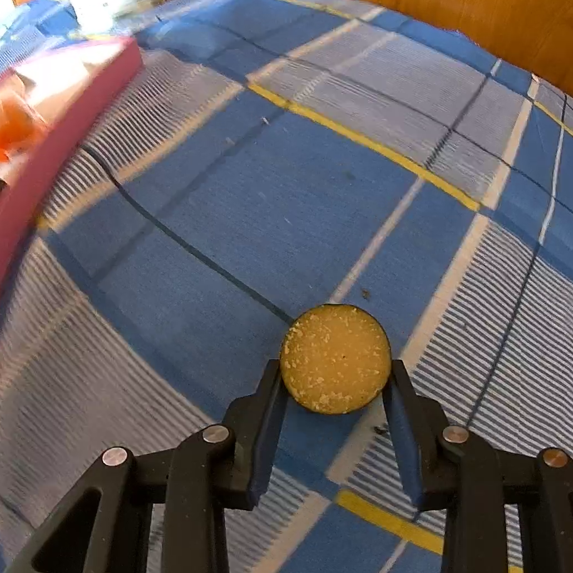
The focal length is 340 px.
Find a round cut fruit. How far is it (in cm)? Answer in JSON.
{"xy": [335, 361], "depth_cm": 10.4}
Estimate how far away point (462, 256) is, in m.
0.160
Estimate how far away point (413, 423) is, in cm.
8.3
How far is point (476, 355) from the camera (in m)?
0.140
